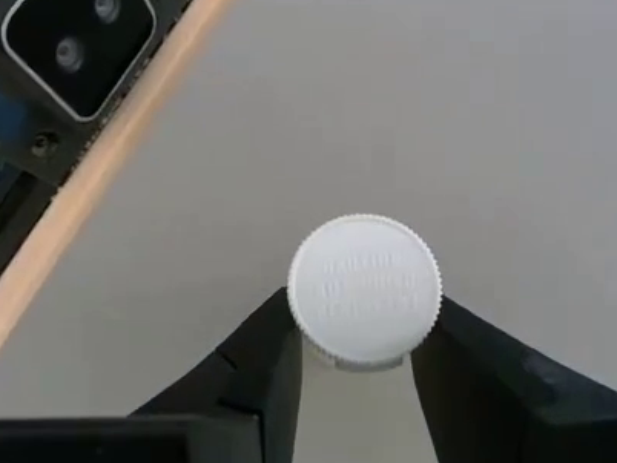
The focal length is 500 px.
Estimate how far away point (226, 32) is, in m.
0.17
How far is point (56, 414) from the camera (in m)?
0.14
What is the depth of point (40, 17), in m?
0.12
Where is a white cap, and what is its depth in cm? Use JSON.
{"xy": [364, 288], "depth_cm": 8.6}
